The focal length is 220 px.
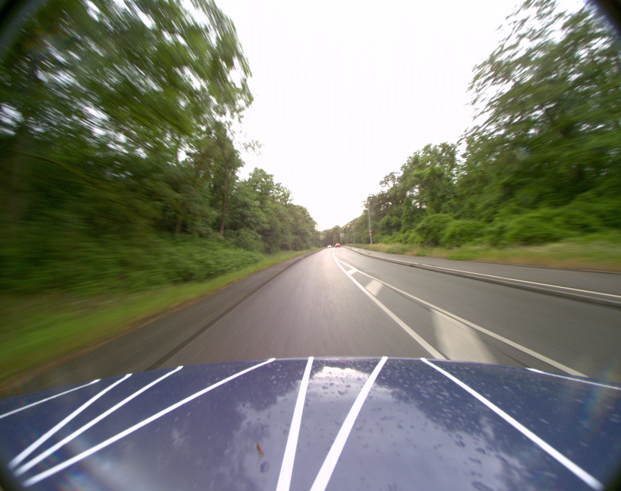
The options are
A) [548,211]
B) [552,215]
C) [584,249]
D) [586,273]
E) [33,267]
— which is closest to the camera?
[33,267]

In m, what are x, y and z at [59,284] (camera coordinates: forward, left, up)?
(6.30, 7.28, -1.07)

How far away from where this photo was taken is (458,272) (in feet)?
33.3

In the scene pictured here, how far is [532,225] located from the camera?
12.0 m

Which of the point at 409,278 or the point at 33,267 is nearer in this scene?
the point at 33,267

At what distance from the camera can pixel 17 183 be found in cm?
617

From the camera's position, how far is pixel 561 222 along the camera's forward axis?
11.7 meters

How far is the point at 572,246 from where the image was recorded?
27.5ft

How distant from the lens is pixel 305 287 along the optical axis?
28.7 ft

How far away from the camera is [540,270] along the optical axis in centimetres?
856

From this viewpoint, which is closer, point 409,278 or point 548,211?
point 409,278

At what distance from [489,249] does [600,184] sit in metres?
6.55

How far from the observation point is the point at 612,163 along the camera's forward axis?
12.0 meters

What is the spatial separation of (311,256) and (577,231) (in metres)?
24.7

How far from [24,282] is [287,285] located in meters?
7.45

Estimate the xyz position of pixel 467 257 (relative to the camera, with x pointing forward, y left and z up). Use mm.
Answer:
(12751, -9081, -566)

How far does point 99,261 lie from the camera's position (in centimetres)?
748

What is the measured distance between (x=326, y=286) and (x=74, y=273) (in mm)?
8140

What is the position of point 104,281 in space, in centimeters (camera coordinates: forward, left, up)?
(724, 689, -109)

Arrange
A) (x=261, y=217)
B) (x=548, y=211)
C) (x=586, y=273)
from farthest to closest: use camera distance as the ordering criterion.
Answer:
(x=261, y=217) → (x=548, y=211) → (x=586, y=273)

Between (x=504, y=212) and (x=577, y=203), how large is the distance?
337 centimetres

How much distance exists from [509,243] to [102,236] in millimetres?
20725

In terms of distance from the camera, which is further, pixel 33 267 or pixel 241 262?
pixel 241 262
